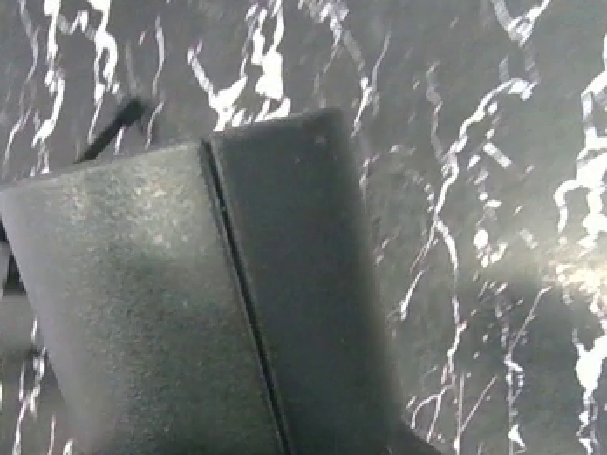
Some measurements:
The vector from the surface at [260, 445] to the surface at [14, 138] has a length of 20 inches.
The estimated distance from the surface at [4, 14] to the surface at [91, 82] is 5 inches.
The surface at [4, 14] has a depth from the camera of 22 inches.
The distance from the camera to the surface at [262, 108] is 17 inches.
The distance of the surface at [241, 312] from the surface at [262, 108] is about 15 inches.
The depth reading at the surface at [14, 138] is 21 inches.
